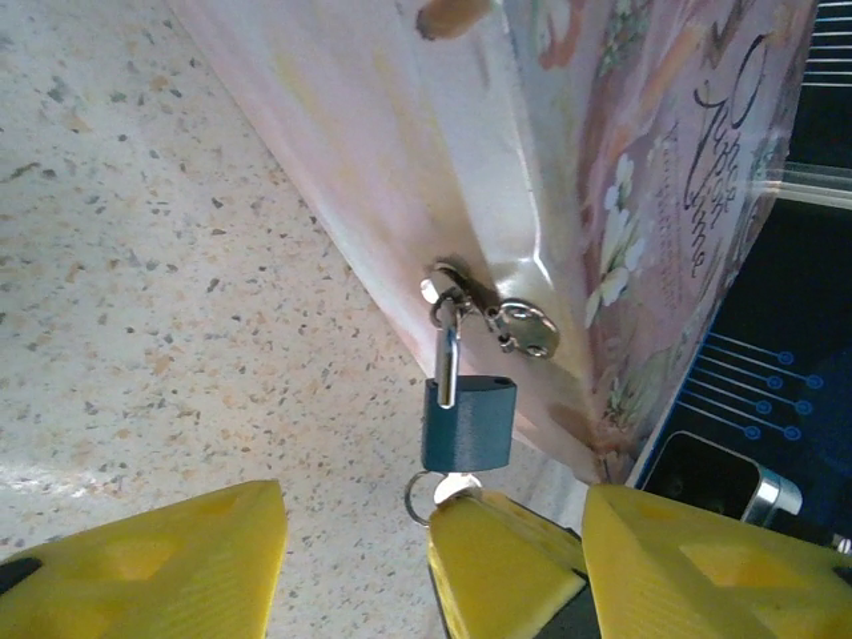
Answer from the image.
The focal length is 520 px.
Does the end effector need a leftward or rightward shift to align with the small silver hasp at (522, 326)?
Right.

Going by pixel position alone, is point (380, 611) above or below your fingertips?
Below.

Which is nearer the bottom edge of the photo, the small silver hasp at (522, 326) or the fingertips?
The fingertips.

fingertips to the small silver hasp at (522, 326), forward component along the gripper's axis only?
3.8 cm.

